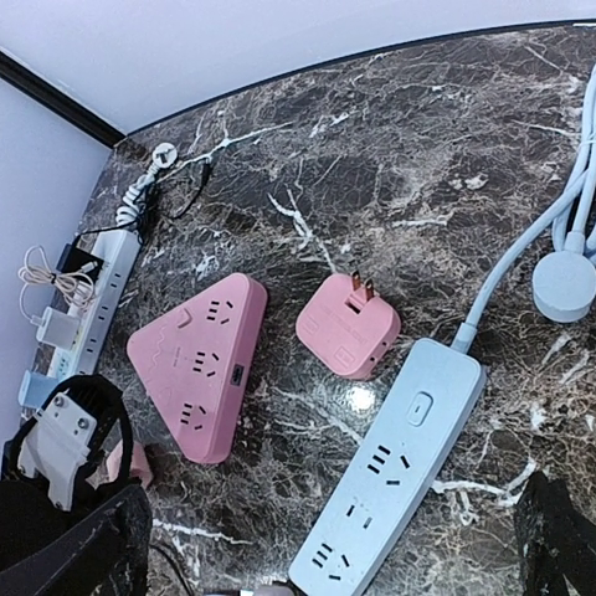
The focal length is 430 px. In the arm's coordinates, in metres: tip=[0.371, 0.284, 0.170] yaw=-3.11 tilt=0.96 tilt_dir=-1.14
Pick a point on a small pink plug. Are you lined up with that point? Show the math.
Small pink plug: pixel (347, 325)
Going straight down, the gripper lands at: (469, 485)
Error right in the picture ≈ -0.069 m
Error up in the picture ≈ 0.105 m
Picture right, in the arm's axes = (cos(yaw), sin(yaw)) = (cos(-3.11), sin(-3.11)) = (-1.000, -0.032)
Picture up, in the arm's axes = (-sin(yaw), cos(yaw)) = (0.032, -1.000)
Move = error right × picture right + error up × picture up = -0.069 × (-1.000, -0.032) + 0.105 × (0.032, -1.000) = (0.072, -0.103) m
Target = tip + move = (0.371, 0.284) + (0.072, -0.103) = (0.443, 0.181) m
Length of the move = √(0.072² + (-0.103)²) = 0.126 m
Lined up (within 0.02 m)? 0.126 ≥ 0.02, so no
